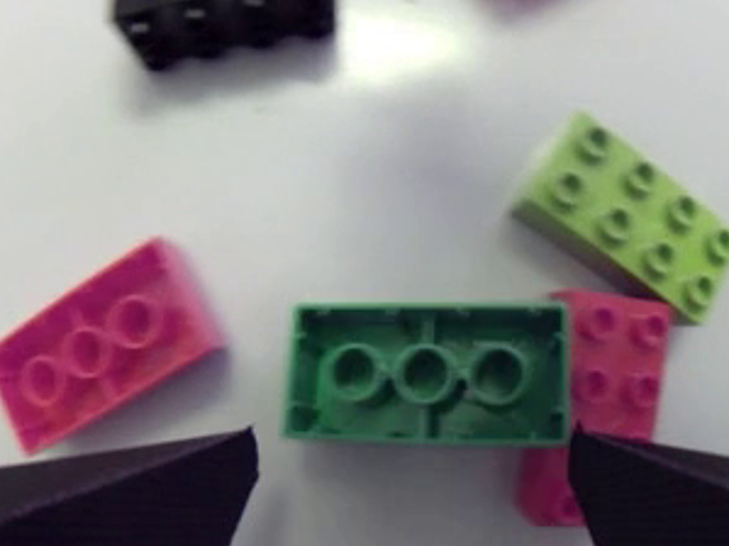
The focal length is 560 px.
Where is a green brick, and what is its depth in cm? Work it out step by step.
Position in the image: (427, 374)
Opposite edges: (426, 305), (426, 442)
Size in the image = 442 - 305 = 137 px
Real size ≈ 3.0 cm
Depth = focal length × real size / size in the image = 560 × 3.0 / 137 = 12.3 cm
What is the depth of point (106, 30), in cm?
14.8
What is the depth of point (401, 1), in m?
0.156
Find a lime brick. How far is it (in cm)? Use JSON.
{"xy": [630, 213], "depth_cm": 13.6}
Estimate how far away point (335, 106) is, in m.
0.153
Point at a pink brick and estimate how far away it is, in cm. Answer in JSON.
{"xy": [106, 342], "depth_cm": 12.4}
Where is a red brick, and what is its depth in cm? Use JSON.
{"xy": [622, 366], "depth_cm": 13.6}
